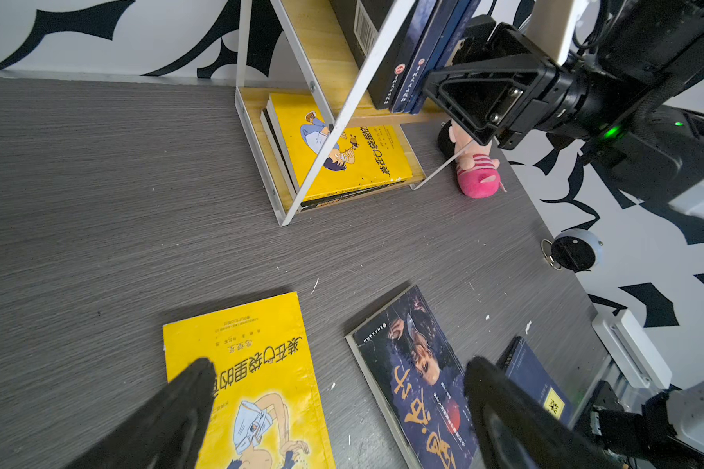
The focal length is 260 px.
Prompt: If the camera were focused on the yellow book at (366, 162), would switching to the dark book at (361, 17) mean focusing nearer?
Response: yes

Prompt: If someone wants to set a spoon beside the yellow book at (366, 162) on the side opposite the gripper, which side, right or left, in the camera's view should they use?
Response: right

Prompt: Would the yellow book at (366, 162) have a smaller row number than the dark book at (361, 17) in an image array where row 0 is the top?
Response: no

